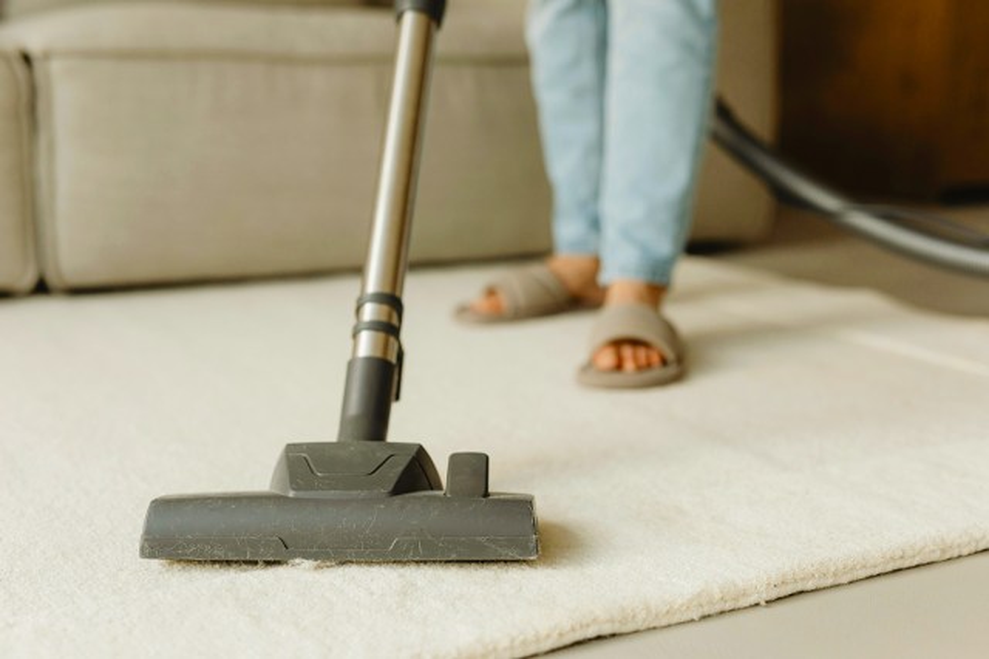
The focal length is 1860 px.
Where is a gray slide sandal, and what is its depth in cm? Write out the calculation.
Pixel: (526, 297)
Endpoints: (456, 310), (594, 305)
Span in the image = √((594 − 456)² + (310 − 305)²) = 138 px
Actual span ≈ 16.4 cm
Depth = focal length × actual span ÷ span in the image = 1860 × 16.4 ÷ 138 = 221.0 cm
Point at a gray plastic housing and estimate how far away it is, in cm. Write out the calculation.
Pixel: (351, 511)
Endpoints: (144, 523), (533, 508)
Span in the image = √((533 − 144)² + (523 − 508)²) = 389 px
Actual span ≈ 30.7 cm
Depth = focal length × actual span ÷ span in the image = 1860 × 30.7 ÷ 389 = 146.8 cm
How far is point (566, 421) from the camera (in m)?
1.80
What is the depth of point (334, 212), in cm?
248.7
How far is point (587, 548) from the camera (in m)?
1.51
